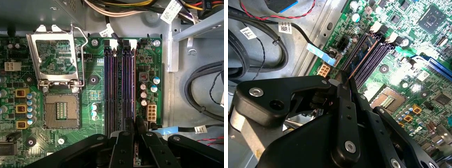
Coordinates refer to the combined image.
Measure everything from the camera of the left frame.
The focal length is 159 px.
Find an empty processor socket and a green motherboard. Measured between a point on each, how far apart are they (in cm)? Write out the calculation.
Empty processor socket: pixel (61, 110), depth ≈ 18.5 cm
Green motherboard: pixel (95, 96), depth ≈ 18.6 cm
Difference across the image ≈ 4.3 cm
Depth difference = 18.6 - 18.5 = 0.1 cm
Distance = √(difference across the image² + depth difference²) = √(4.3² + 0.1²) = 4.3 cm
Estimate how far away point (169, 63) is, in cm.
19.3
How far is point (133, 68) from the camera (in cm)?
17.0
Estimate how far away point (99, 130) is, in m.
0.189
